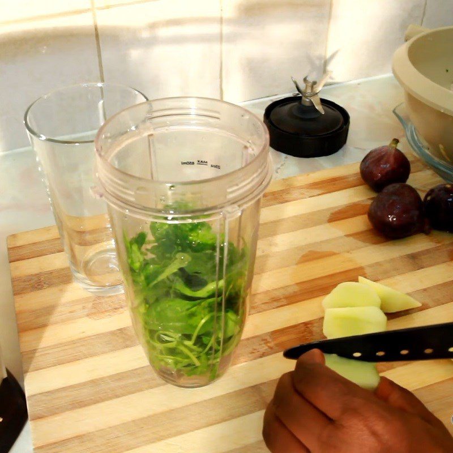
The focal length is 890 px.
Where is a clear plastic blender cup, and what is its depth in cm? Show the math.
Position in the image: (186, 226)
Edge pixels: (181, 97), (192, 385)
Size in the image = sqrt((192 - 181)^2 + (385 - 97)^2) = 288 px
True size: about 18.3 cm
Depth = focal length * true size / size in the image = 890 * 18.3 / 288 = 56.6 cm
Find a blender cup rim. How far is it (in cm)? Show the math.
Position in the image: (178, 183)
Edge pixels: (96, 150), (268, 139)
Size in the image = sqrt((268 - 96)^2 + (150 - 139)^2) = 172 px
True size: about 10.4 cm
Depth = focal length * true size / size in the image = 890 * 10.4 / 172 = 53.8 cm
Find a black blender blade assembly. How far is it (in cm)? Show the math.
Position in the image: (307, 122)
Edge pixels: (264, 119), (349, 125)
Size in the image = sqrt((349 - 264)^2 + (125 - 119)^2) = 85 px
True size: about 8.0 cm
Depth = focal length * true size / size in the image = 890 * 8.0 / 85 = 83.8 cm
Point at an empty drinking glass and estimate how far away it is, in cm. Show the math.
Position in the image: (75, 175)
Edge pixels: (70, 86), (90, 290)
Size in the image = sqrt((90 - 70)^2 + (290 - 86)^2) = 205 px
True size: about 15.0 cm
Depth = focal length * true size / size in the image = 890 * 15.0 / 205 = 65.1 cm
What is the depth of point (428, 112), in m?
0.750
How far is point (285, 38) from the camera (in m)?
0.879
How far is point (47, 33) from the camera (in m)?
0.770
